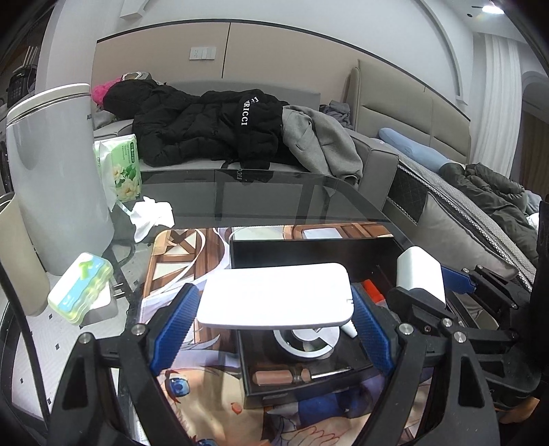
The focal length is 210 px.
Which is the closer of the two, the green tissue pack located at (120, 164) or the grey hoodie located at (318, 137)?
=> the green tissue pack
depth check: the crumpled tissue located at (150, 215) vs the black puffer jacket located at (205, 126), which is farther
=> the black puffer jacket
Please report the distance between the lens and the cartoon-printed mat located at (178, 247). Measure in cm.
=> 25.3 cm
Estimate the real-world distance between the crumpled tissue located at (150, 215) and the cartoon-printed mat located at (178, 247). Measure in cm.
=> 7.8 cm
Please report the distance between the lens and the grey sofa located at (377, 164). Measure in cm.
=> 80.3 cm
